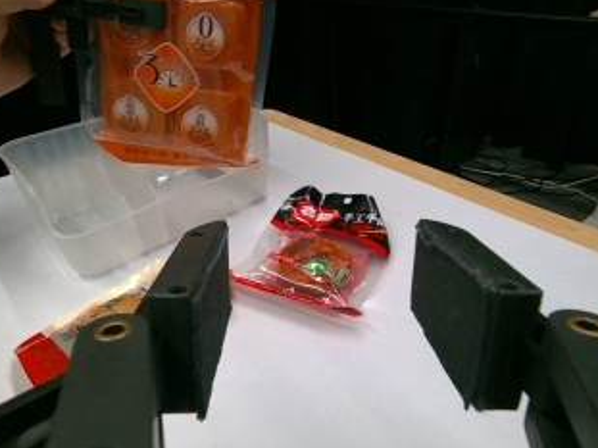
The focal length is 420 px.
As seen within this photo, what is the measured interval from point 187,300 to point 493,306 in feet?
0.170

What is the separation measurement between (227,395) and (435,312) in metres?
0.210

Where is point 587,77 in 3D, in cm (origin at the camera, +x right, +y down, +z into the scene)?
(121.4, -61.7, 178.6)

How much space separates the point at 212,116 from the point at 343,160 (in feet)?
0.675

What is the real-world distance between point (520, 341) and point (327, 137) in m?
0.610

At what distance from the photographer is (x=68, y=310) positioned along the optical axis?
1.083 feet

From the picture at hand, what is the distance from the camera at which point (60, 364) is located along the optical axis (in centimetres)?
25.9

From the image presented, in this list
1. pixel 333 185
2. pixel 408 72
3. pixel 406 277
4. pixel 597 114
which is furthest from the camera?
pixel 597 114

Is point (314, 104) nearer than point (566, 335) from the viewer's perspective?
No

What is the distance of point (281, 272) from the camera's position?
0.337 m

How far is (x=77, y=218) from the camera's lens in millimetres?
441

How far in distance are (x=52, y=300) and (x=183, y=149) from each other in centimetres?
18.1

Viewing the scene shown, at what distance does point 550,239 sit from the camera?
0.395 metres

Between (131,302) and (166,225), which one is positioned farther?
(166,225)

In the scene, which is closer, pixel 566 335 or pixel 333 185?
pixel 566 335

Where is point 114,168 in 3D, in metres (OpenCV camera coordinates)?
(-0.207, -0.063, 0.462)

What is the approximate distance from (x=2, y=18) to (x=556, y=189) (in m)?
2.010

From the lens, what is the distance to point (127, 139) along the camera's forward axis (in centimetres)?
41.4

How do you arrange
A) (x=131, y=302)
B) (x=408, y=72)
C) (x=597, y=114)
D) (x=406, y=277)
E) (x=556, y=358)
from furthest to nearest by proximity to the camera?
(x=597, y=114) → (x=408, y=72) → (x=406, y=277) → (x=131, y=302) → (x=556, y=358)

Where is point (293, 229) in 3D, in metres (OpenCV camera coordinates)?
(-0.006, 0.005, 0.391)

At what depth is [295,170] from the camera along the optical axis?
20.86 inches

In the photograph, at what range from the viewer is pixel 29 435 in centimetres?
5.9

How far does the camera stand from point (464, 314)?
81 mm
